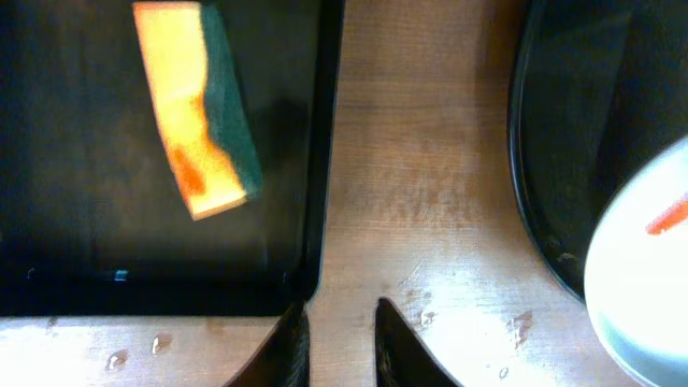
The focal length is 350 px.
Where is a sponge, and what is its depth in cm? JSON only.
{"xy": [180, 28], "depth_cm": 14.6}
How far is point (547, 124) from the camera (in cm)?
24.0
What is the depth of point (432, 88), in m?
0.22
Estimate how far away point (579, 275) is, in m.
0.26
